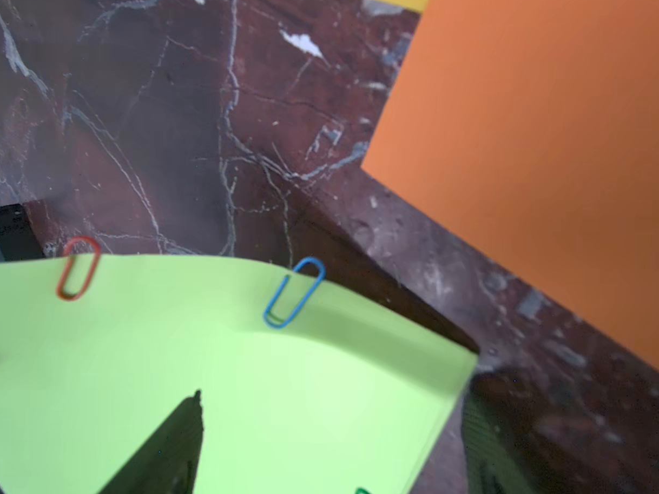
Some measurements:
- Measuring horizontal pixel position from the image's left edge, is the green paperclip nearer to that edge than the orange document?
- yes
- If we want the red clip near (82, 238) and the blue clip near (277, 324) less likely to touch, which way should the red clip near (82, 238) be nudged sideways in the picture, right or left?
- left
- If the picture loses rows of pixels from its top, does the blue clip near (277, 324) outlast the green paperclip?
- no
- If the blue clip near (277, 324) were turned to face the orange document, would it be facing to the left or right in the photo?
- right
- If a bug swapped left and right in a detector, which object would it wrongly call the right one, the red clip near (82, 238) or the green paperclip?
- the red clip
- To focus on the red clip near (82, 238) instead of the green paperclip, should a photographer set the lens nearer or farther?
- farther
